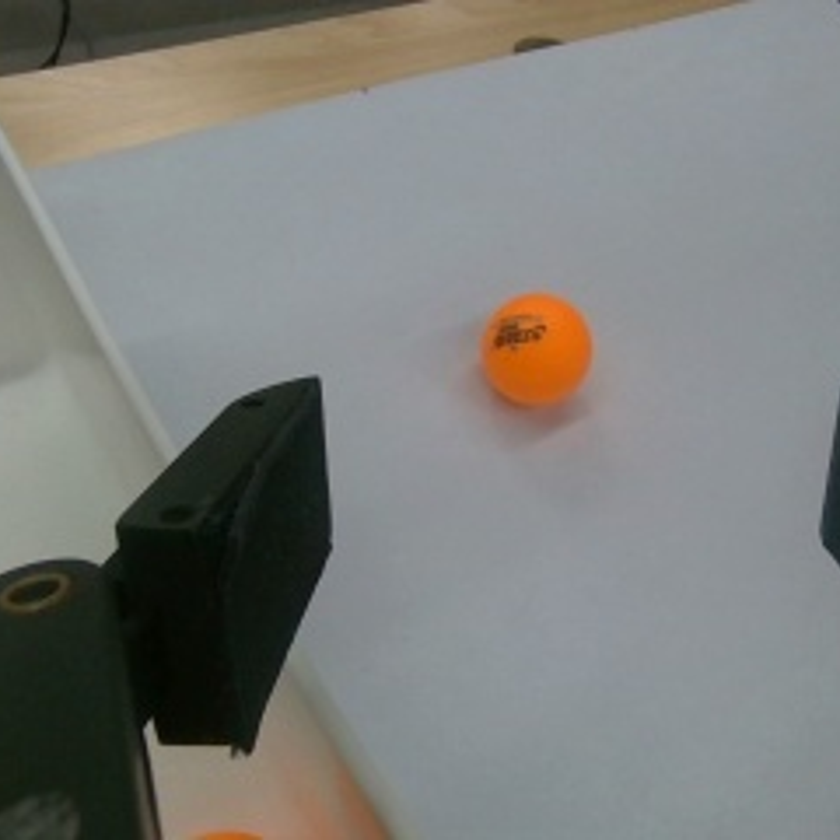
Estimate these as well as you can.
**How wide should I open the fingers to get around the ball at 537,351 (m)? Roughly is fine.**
0.04 meters

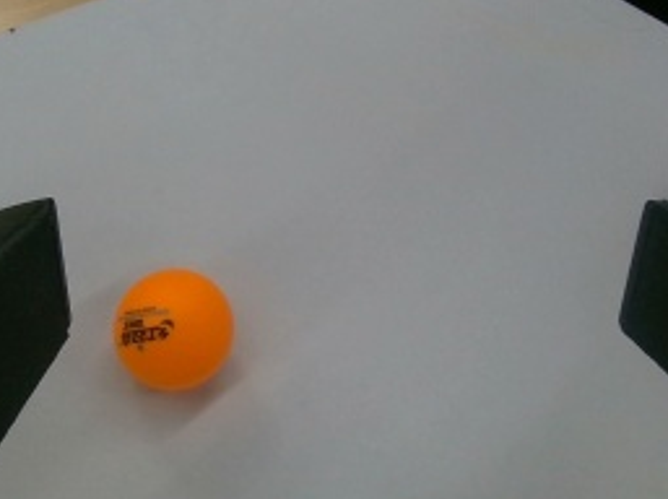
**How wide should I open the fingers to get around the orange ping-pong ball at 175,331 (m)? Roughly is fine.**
0.04 meters

